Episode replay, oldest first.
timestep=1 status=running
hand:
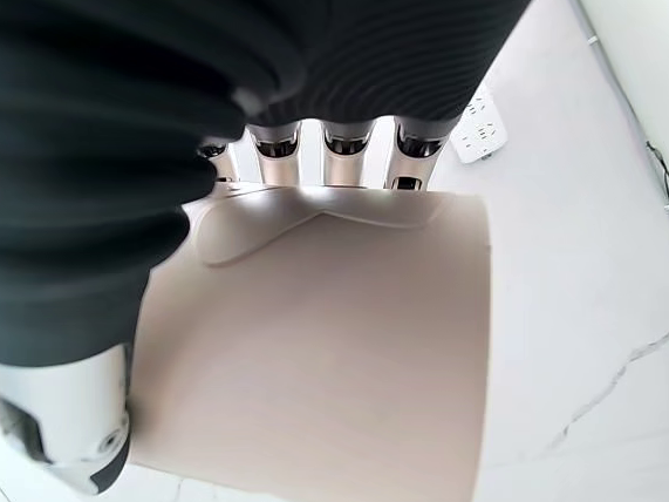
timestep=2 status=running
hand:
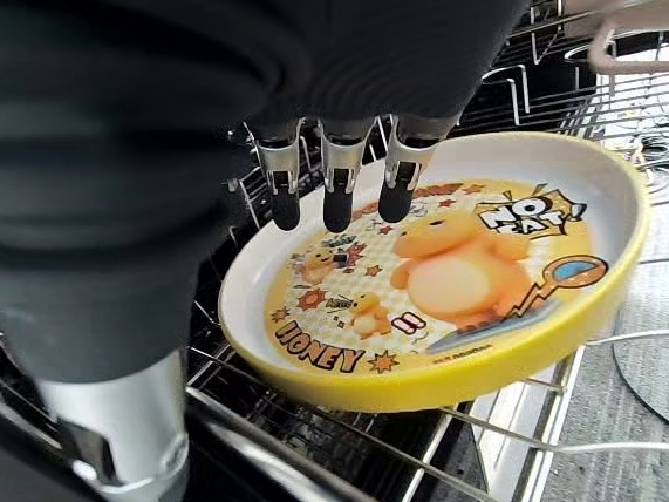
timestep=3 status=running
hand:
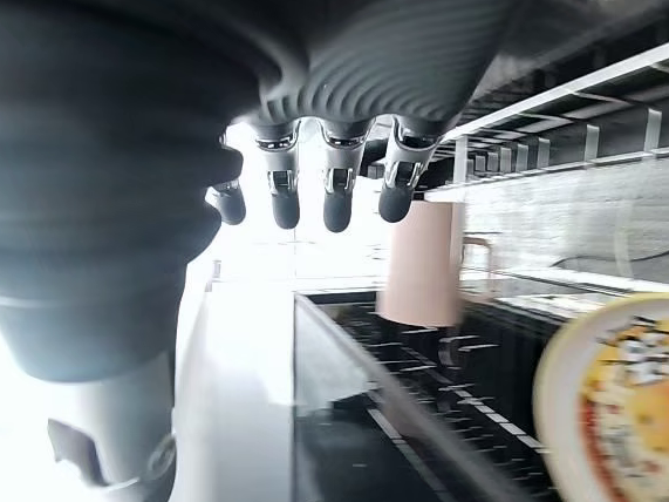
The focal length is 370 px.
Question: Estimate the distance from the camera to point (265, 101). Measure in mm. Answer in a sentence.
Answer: The camera is separated from point (265, 101) by 82 mm.

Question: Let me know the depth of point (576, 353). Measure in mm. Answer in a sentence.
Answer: Relative to the camera, point (576, 353) sits at a depth of 276 mm.

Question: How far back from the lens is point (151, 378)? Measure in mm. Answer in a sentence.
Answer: Point (151, 378) is at a depth of 66 mm.

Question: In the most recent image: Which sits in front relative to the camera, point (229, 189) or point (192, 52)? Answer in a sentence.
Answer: Comparing how far point (229, 189) and point (192, 52) are from the camera, the nearer is point (192, 52).

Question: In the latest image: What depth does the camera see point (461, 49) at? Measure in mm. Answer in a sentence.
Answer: The z-distance from the camera to point (461, 49) is 76 mm.

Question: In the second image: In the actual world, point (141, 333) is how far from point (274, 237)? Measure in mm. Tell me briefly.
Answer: Straight-line distance, point (141, 333) to point (274, 237): 194 mm.

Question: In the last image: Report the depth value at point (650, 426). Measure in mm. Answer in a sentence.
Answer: The image puts point (650, 426) at a depth of 246 mm.

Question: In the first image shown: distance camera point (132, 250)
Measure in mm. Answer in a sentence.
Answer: The camera depth at point (132, 250) is 61 mm.

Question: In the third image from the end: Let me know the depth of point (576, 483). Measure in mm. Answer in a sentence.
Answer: Measured from the camera, point (576, 483) is 758 mm away.

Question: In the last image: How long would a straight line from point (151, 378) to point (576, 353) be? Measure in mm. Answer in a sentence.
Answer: The distance of point (151, 378) from point (576, 353) is about 299 mm.

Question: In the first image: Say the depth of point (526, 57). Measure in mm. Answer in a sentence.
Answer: Point (526, 57) appears at a camera distance of 601 mm.

